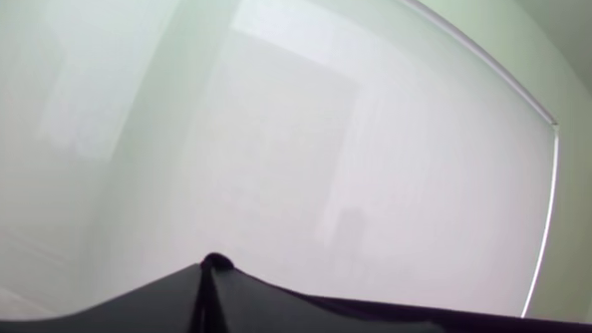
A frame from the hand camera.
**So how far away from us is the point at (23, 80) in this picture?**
0.548 m

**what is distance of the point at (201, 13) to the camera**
0.681 m

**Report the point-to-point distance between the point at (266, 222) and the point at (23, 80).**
0.611 m

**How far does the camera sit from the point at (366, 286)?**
0.744 m

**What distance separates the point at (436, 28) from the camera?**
0.885 m

